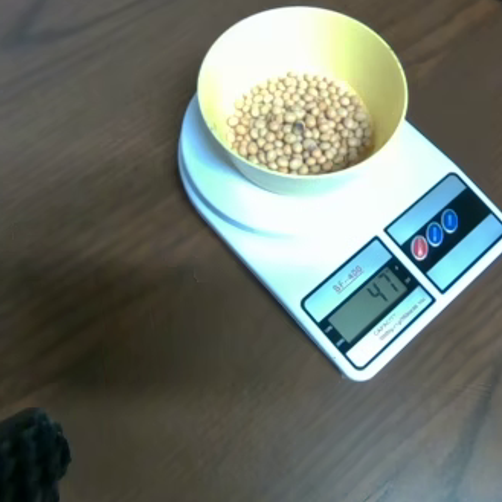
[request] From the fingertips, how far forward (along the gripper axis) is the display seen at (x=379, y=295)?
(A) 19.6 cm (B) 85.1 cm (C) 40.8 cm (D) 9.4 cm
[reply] (A)
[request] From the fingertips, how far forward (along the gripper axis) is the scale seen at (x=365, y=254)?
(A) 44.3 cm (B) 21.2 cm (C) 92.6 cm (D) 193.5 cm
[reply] (B)
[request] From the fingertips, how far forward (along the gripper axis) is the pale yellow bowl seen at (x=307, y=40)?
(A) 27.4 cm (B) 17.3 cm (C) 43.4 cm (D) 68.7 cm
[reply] (A)
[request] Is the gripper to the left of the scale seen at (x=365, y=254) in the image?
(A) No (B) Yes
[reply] (B)
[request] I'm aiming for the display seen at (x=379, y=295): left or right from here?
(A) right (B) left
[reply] (A)
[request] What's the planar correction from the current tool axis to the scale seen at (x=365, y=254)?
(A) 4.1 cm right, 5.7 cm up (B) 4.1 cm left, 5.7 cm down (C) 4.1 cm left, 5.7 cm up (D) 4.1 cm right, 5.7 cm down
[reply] (D)
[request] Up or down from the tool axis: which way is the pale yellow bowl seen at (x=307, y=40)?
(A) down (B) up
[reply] (B)
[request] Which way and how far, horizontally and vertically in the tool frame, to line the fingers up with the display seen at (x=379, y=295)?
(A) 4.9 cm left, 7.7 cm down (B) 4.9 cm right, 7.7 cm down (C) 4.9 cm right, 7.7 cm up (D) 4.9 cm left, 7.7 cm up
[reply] (B)
